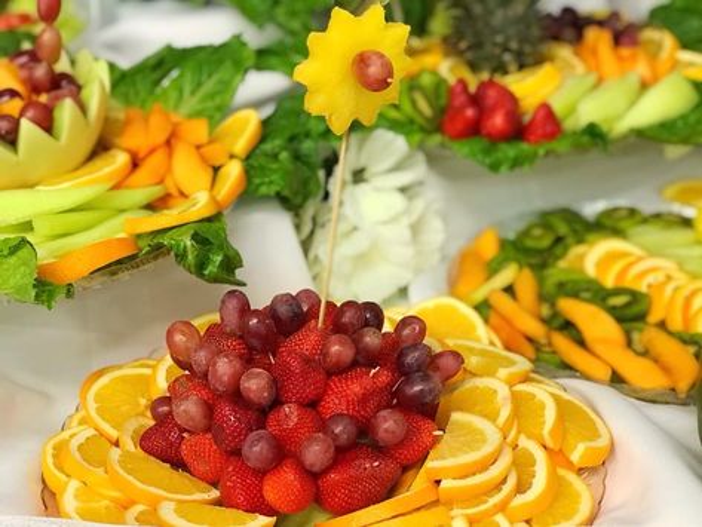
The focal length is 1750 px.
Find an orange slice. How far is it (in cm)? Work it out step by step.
Location: (155, 480)
Edge pixels: (107, 465), (217, 499)
Apparent size = √((217 - 107)² + (499 - 465)²) = 115 px
Actual size ≈ 5.9 cm
Distance from the camera = focal length × actual size / apparent size = 1750 × 5.9 / 115 = 89.8 cm
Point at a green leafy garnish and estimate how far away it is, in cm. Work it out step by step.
Location: (186, 79)
Edge pixels: (113, 91), (253, 64)
Apparent size = √((253 - 113)² + (91 - 64)²) = 143 px
Actual size ≈ 10.6 cm
Distance from the camera = focal length × actual size / apparent size = 1750 × 10.6 / 143 = 129.7 cm
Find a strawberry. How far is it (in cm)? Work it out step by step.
Location: (356, 480)
Edge pixels: (318, 501), (397, 462)
Apparent size = √((397 - 318)² + (501 - 462)²) = 88 px
Actual size ≈ 4.4 cm
Distance from the camera = focal length × actual size / apparent size = 1750 × 4.4 / 88 = 87.5 cm
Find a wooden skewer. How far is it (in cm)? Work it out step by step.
Location: (333, 224)
Edge pixels: (319, 327), (346, 131)
Apparent size = √((346 - 319)² + (327 - 131)²) = 198 px
Actual size ≈ 10.3 cm
Distance from the camera = focal length × actual size / apparent size = 1750 × 10.3 / 198 = 91.0 cm
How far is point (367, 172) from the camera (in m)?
1.338
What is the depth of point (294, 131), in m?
1.272
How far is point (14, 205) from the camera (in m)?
1.069
